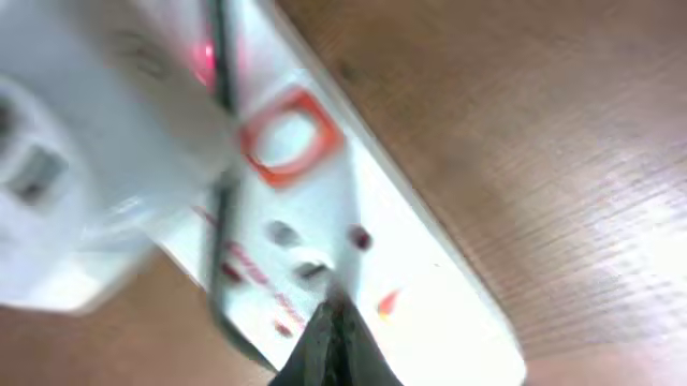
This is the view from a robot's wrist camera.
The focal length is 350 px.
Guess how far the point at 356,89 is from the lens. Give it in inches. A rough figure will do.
4 in

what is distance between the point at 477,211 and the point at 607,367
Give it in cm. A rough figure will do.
7 cm

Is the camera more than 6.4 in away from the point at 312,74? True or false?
false

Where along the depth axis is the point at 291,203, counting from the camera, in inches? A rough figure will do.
4 in

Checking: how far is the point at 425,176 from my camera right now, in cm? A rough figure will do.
10 cm

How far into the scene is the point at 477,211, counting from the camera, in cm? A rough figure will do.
10 cm

